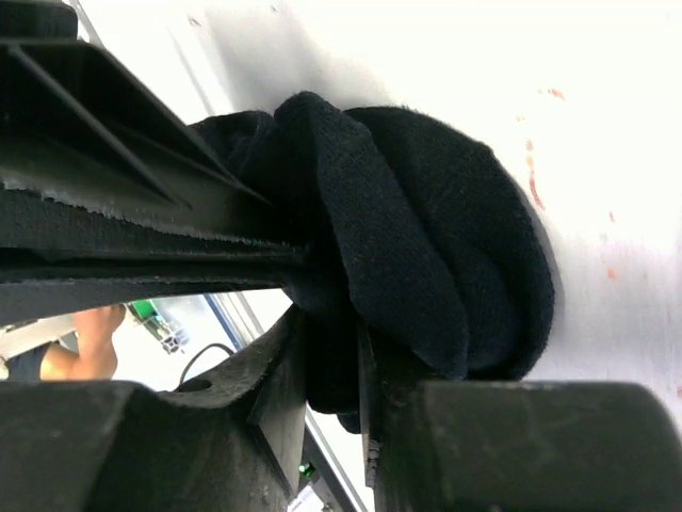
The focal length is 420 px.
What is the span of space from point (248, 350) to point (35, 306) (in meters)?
0.044

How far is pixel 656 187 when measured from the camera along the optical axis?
0.065 m

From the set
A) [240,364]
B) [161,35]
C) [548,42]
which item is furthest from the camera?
[161,35]

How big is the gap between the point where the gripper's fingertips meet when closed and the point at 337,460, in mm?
235

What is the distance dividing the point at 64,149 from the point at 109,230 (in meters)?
0.028

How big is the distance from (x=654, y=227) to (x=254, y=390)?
0.240 ft

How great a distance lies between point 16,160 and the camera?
83 mm

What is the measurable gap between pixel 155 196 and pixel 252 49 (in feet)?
0.188

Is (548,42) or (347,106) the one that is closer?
(548,42)

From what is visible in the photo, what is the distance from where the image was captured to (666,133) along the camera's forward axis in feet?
0.199

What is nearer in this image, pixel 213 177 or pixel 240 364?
pixel 240 364

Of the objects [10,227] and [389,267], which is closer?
[10,227]

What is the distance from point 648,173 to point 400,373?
54 mm

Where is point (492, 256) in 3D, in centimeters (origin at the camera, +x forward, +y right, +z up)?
(8.9, 3.1, -0.1)

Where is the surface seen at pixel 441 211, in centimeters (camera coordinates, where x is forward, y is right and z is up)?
(9.0, 2.0, 0.9)

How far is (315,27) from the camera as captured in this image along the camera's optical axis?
0.100 m

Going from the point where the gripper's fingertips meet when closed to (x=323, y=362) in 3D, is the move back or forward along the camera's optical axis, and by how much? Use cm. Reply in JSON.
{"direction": "back", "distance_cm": 2.1}

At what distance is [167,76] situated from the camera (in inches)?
7.02

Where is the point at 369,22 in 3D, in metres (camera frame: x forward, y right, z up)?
(0.089, 0.004, 0.049)

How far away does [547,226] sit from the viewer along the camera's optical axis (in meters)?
0.083

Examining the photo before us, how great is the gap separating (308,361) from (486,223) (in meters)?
0.072

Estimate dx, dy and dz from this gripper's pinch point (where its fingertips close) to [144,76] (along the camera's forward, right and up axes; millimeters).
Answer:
(48, -92, 103)

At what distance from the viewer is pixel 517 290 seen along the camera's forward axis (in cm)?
9.0

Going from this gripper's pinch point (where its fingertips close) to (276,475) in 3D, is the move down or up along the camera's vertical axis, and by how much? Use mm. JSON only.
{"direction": "down", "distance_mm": 30}

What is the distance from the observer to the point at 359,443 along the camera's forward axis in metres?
0.264

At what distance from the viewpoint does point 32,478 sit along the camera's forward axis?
2.9cm

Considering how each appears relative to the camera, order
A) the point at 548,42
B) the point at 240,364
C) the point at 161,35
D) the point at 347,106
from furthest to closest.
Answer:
the point at 161,35 > the point at 347,106 > the point at 240,364 > the point at 548,42
